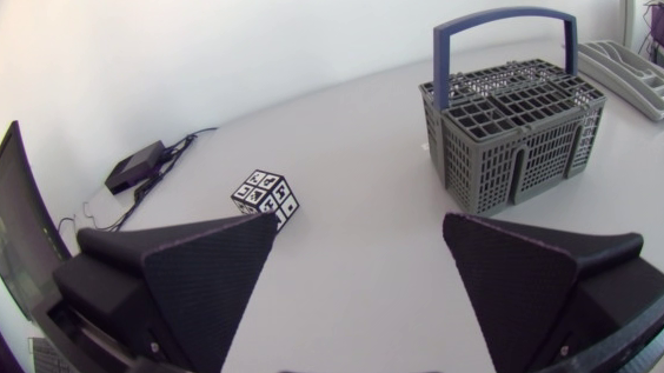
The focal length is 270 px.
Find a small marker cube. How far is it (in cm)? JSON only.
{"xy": [265, 193], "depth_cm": 32.6}
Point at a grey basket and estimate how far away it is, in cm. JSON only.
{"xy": [511, 137], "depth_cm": 21.5}
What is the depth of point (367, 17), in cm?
65.1
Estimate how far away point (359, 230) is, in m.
0.323
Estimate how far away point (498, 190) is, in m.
0.260
